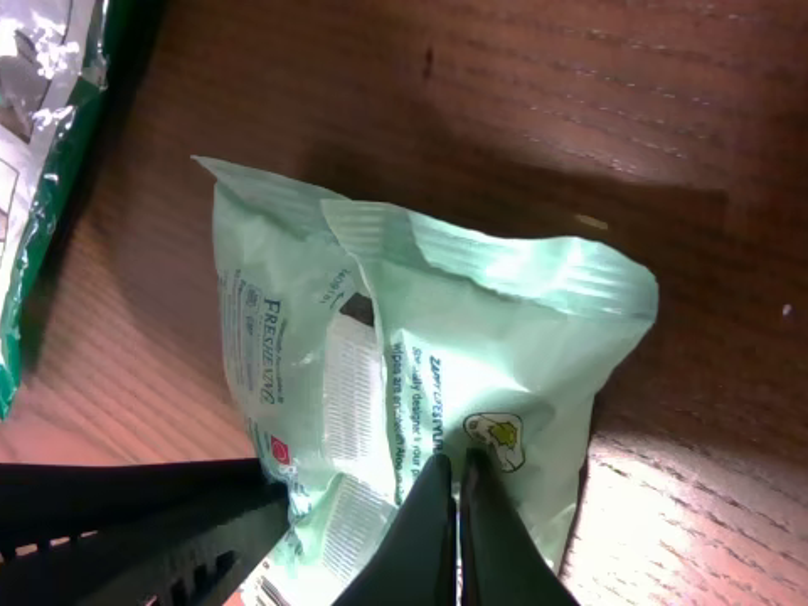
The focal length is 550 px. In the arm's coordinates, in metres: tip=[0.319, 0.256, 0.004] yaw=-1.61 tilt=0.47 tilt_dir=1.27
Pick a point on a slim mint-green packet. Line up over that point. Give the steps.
Slim mint-green packet: at (431, 337)
Going straight down, the gripper lands at: (491, 452)
Error right in the image ≈ -0.006 m
Error up in the image ≈ 0.028 m
Image right, in the arm's axes = (cos(yaw), sin(yaw)) = (cos(-1.61), sin(-1.61)) = (-0.039, -0.999)
Image up, in the arm's axes = (-sin(yaw), cos(yaw)) = (0.999, -0.039)
Move = error right × image right + error up × image up = -0.006 × (-0.039, -0.999) + 0.028 × (0.999, -0.039) = (0.028, 0.005) m
Goal = tip + move = (0.319, 0.256) + (0.028, 0.005) = (0.347, 0.261) m
Length of the move = √(0.028² + 0.005²) = 0.028 m
Lined up before the move (within 0.02 m)? 0.028 ≥ 0.02, so no
